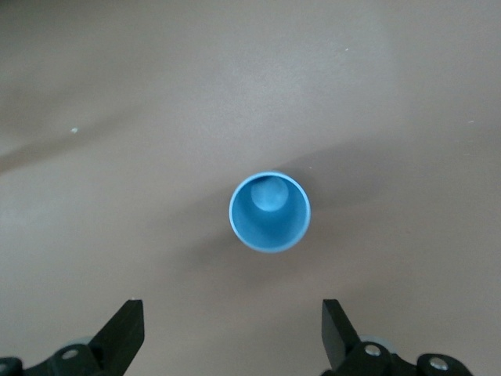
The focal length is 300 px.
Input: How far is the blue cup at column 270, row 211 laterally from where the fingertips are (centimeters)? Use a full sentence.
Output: Taken left-right from the claw, the blue cup at column 270, row 211 is located 3.3 centimeters right.
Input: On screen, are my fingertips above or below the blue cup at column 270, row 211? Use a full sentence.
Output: In the camera image, the fingertips are below the blue cup at column 270, row 211.
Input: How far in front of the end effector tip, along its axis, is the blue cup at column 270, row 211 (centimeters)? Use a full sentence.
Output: The gripper's remaining advance to be level with the blue cup at column 270, row 211 is 24.0 centimeters.
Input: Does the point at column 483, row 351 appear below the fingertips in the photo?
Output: Yes.
